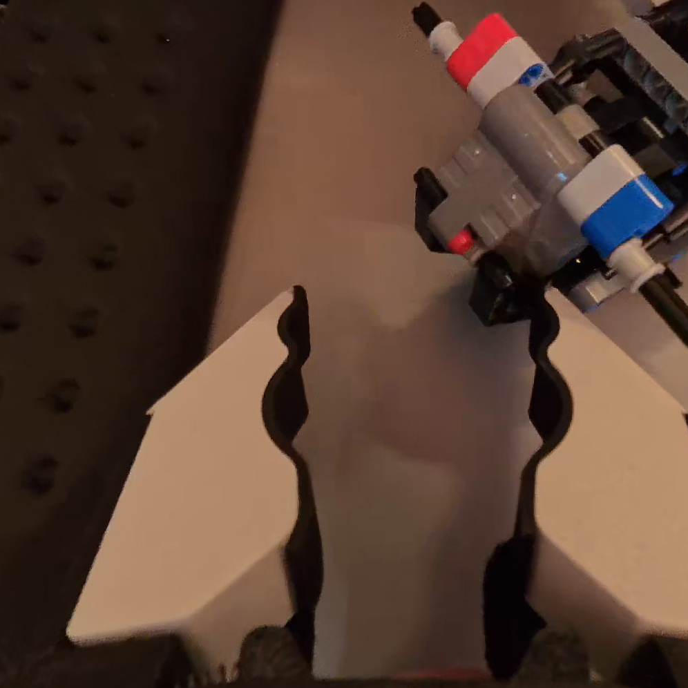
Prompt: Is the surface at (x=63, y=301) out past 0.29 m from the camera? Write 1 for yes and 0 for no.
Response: 0

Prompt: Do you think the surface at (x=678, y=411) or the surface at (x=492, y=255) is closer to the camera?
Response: the surface at (x=678, y=411)

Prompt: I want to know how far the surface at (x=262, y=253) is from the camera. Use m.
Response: 0.189 m

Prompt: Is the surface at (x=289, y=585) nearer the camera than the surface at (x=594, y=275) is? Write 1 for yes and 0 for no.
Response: 1

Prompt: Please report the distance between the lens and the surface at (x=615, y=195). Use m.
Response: 0.098 m

